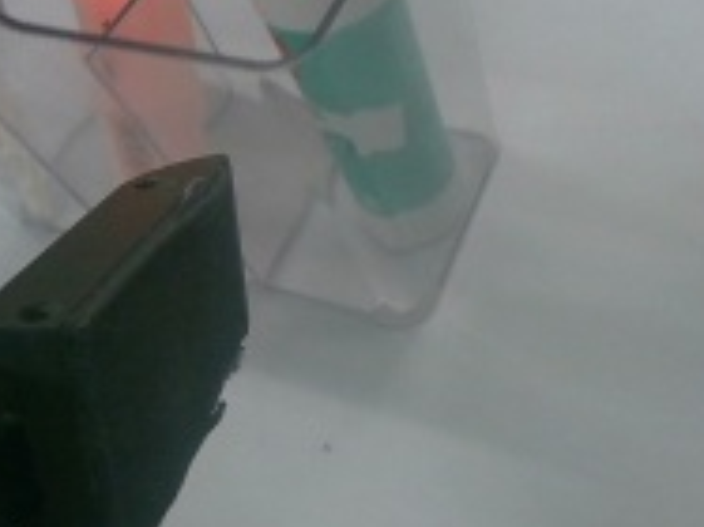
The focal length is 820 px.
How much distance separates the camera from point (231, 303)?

9.9 centimeters

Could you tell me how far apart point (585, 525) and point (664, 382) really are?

3.4 centimeters

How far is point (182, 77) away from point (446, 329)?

8.7 centimeters

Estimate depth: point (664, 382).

16.8 centimeters

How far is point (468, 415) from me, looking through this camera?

17.7 centimeters

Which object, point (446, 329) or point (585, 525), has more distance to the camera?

point (446, 329)

